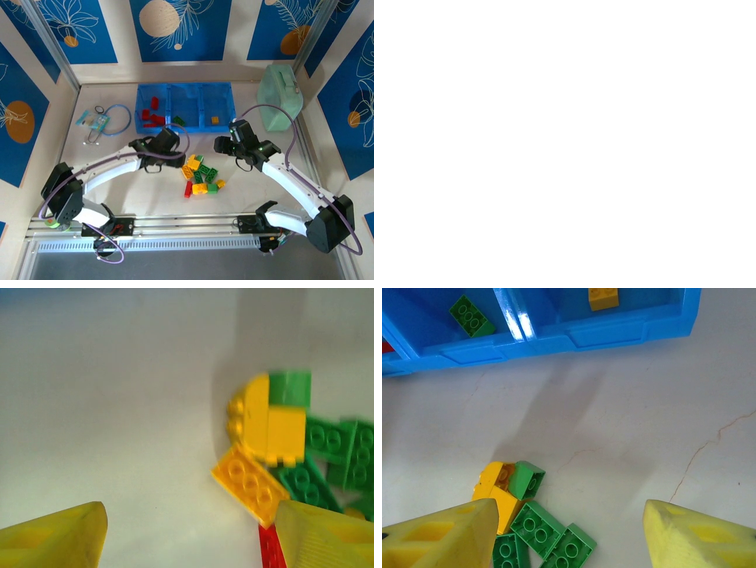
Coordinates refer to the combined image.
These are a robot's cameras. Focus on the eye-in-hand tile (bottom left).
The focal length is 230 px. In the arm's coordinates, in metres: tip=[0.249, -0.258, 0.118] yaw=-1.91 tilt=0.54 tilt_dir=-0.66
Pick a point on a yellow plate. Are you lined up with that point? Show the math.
Yellow plate: at (248, 483)
Where the gripper would land: (168, 477)
Error right in the picture ≈ 0.061 m
Error up in the picture ≈ -0.005 m
Picture right, in the arm's axes = (cos(yaw), sin(yaw)) = (cos(-1.91), sin(-1.91)) = (-0.333, -0.943)
Picture up, in the arm's axes = (-sin(yaw), cos(yaw)) = (0.943, -0.333)
Move = error right * picture right + error up * picture up = 0.061 * (-0.333, -0.943) + (-0.005) * (0.943, -0.333) = (-0.025, -0.056) m
New position = tip + move = (0.249, -0.258) + (-0.025, -0.056) = (0.224, -0.314) m
Distance to move = sqrt((-0.025)^2 + (-0.056)^2) = 0.061 m
Lined up (within 0.02 m)? 0.061 >= 0.02, so no
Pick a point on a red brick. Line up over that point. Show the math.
Red brick: at (270, 548)
Where the gripper would land: (168, 477)
Error right in the picture ≈ 0.084 m
Error up in the picture ≈ -0.063 m
Picture right, in the arm's axes = (cos(yaw), sin(yaw)) = (cos(-1.91), sin(-1.91)) = (-0.333, -0.943)
Picture up, in the arm's axes = (-sin(yaw), cos(yaw)) = (0.943, -0.333)
Move = error right * picture right + error up * picture up = 0.084 * (-0.333, -0.943) + (-0.063) * (0.943, -0.333) = (-0.087, -0.058) m
New position = tip + move = (0.249, -0.258) + (-0.087, -0.058) = (0.162, -0.316) m
Distance to move = sqrt((-0.087)^2 + (-0.058)^2) = 0.105 m
Already lined up (within 0.02 m)? 0.105 >= 0.02, so no
